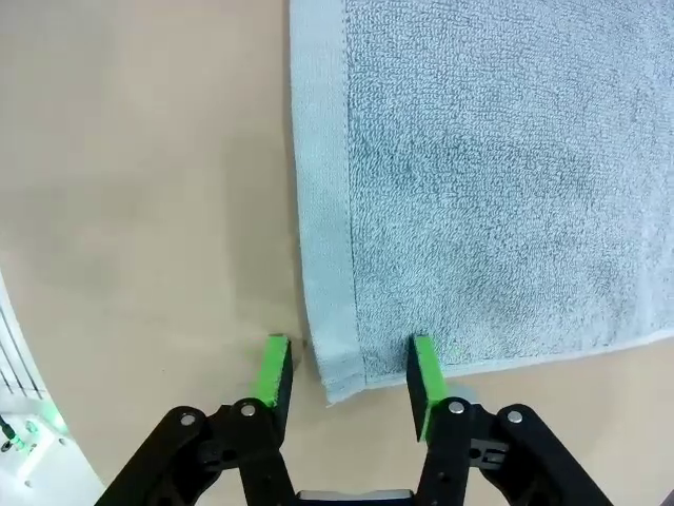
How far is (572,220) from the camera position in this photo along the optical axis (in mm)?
137

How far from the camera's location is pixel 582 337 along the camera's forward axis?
0.160m

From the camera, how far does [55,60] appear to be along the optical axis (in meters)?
0.104

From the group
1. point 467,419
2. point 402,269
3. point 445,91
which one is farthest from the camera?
point 402,269

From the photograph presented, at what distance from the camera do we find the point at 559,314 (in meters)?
0.154

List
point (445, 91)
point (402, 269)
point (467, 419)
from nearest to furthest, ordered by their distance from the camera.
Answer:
point (467, 419), point (445, 91), point (402, 269)

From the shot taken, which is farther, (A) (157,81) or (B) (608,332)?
(B) (608,332)

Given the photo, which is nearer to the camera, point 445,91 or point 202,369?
point 445,91

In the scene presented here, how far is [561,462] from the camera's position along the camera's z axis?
0.074m

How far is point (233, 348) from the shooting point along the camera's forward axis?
153mm

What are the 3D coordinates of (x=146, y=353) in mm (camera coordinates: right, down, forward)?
(-86, 41, 152)

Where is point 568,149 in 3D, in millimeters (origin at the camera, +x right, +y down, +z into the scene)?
(90, -44, 126)

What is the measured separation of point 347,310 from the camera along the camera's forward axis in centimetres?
14.7

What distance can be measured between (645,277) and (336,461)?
0.611 ft

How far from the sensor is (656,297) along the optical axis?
154mm

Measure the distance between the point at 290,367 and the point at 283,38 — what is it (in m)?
0.117

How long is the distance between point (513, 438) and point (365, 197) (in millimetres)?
90

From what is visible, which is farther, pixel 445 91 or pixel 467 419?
pixel 445 91

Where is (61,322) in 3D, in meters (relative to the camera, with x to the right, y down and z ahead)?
(-0.131, 0.028, 0.145)

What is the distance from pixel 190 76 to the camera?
113mm

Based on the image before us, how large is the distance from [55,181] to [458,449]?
0.169 m

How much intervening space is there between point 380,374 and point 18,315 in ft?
0.601

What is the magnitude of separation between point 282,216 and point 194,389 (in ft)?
0.302
